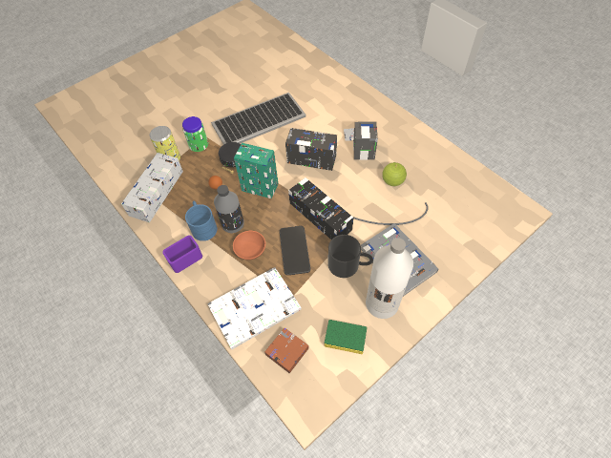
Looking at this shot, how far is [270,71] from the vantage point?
1.751m

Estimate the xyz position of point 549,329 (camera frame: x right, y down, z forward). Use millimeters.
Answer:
(1005, 415, 1919)

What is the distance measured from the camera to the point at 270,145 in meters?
1.551

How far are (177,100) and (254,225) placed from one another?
62.6cm

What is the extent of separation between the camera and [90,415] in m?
1.793

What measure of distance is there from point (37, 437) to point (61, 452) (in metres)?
0.119

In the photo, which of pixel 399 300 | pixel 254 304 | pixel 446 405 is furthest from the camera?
pixel 446 405

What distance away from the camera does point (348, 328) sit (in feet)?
3.848

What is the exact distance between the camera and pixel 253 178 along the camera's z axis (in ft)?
4.509

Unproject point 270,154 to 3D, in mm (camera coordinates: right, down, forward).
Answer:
(-99, -213, 1321)

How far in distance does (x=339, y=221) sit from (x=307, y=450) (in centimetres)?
93.0

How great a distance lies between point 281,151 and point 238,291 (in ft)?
1.705

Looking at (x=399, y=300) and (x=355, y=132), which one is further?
(x=355, y=132)

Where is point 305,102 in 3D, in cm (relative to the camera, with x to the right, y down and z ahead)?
(0.2, -45.0, 165.5)

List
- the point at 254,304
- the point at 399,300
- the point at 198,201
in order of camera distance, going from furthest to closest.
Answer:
1. the point at 198,201
2. the point at 254,304
3. the point at 399,300

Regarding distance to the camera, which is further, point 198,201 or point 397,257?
point 198,201

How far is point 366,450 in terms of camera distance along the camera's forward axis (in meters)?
1.698

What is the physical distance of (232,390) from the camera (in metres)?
1.827

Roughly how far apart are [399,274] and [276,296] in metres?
0.374

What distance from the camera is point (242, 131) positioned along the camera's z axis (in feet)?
5.140

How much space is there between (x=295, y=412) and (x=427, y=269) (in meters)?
0.508

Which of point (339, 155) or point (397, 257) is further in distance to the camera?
point (339, 155)

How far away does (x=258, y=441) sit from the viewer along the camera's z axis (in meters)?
1.726
